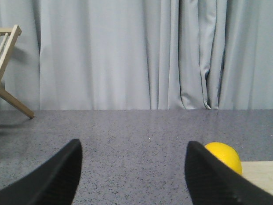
Between the lemon at [225, 156] and the wooden rack at [3, 62], the nearer to the camera turns out to be the lemon.
Of the point at [269, 161] and the point at [51, 113], the one sitting further away is the point at [51, 113].
Comparing the point at [146, 199] with the point at [16, 170], the object at greater depth is the point at [16, 170].
